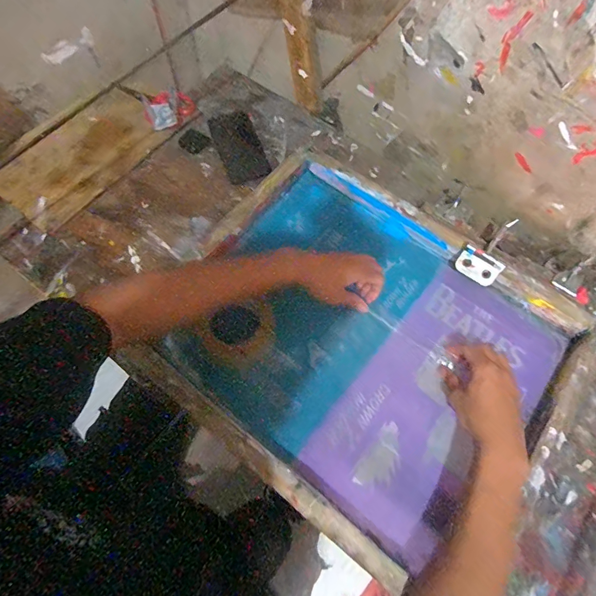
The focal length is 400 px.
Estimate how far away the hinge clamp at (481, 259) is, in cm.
59.1
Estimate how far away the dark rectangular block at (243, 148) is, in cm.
72.9
